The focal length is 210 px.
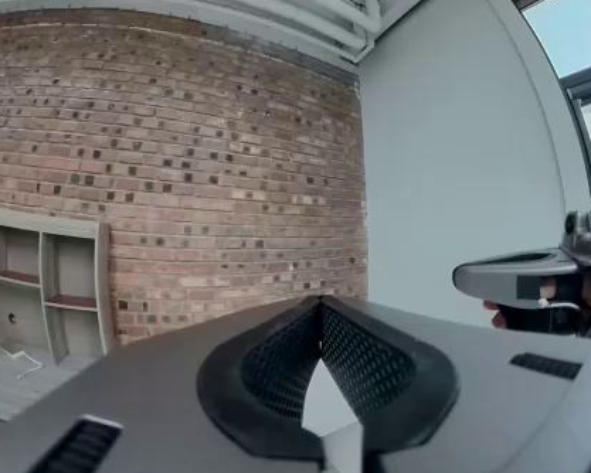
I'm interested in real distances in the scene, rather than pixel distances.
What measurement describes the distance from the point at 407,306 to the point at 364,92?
57.17 inches

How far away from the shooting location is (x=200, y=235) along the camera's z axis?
0.933 metres

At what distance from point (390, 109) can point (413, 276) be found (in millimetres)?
1021

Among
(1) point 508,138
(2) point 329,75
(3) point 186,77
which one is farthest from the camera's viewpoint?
(2) point 329,75

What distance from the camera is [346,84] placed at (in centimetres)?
125.0

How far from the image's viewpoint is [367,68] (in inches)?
47.97

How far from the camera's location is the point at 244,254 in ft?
3.336

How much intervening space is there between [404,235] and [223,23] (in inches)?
65.44

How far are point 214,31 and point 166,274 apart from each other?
1323 millimetres

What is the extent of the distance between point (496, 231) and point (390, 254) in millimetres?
588

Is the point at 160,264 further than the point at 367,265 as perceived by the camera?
No

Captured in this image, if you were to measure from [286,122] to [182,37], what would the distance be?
0.785 metres

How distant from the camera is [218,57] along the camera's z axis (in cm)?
89.3

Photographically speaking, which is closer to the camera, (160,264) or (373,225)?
(160,264)

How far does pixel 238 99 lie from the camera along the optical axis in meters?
0.961

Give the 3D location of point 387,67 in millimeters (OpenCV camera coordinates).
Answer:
(610, -1125, 1070)

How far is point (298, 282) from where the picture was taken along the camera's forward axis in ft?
3.726

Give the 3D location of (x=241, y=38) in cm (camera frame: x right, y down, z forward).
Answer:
(-35.7, -114.9, 93.2)

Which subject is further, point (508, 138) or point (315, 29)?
point (315, 29)

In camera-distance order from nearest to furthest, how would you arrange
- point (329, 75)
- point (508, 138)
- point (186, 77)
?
1. point (508, 138)
2. point (186, 77)
3. point (329, 75)

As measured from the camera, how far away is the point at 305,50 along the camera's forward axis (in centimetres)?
110.6

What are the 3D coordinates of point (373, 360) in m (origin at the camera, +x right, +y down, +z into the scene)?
(0.027, 0.045, 0.071)

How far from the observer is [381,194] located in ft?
3.989
